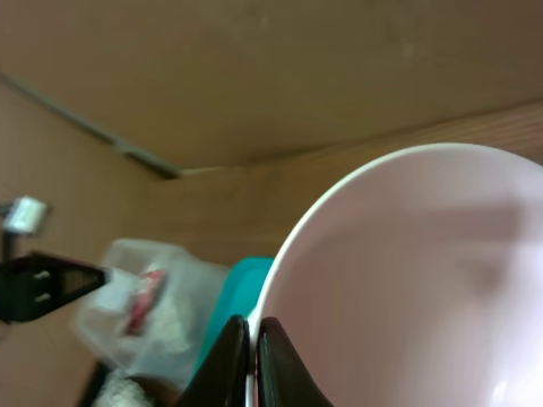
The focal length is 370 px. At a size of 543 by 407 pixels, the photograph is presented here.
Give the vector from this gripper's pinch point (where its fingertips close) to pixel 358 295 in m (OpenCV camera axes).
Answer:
(0.039, 0.002, 0.051)

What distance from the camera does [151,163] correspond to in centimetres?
97.1

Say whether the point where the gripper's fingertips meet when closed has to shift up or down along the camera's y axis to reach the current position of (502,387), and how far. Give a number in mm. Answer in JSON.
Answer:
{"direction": "down", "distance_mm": 35}

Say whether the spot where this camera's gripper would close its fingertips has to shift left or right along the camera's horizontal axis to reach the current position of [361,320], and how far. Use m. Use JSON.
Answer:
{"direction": "right", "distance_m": 0.040}

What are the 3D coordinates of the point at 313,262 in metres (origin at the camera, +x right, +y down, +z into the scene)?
(0.015, 0.022, 0.135)

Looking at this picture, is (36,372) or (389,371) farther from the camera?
(36,372)

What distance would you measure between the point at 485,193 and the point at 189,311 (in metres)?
0.473

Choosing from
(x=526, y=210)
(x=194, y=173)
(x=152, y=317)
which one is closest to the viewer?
(x=526, y=210)

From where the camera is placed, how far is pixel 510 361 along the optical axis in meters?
0.144

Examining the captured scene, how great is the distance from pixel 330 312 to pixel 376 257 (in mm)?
29

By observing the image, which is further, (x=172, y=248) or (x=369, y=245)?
(x=172, y=248)

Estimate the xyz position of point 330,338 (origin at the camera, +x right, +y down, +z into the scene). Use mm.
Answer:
(22, 51, 139)

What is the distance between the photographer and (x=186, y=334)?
0.539 metres

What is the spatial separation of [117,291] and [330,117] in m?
0.546

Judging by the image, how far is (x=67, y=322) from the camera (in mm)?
915

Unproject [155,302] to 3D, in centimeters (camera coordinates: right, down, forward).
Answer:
(-17.8, 15.2, 55.4)

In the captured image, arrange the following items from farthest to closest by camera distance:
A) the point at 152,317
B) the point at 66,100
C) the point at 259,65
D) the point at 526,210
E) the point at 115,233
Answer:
the point at 115,233 > the point at 66,100 > the point at 152,317 > the point at 259,65 > the point at 526,210

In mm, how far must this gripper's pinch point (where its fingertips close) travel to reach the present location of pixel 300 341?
42

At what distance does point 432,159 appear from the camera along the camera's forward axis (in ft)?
0.436

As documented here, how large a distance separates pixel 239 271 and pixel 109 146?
0.600 metres

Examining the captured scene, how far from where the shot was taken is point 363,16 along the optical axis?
1.097 ft

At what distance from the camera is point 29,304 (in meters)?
0.327

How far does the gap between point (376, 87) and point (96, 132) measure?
73.8 centimetres

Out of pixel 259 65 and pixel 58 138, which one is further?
pixel 58 138

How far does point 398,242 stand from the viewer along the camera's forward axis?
0.149 metres

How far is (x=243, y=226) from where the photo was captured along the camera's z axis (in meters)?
0.626
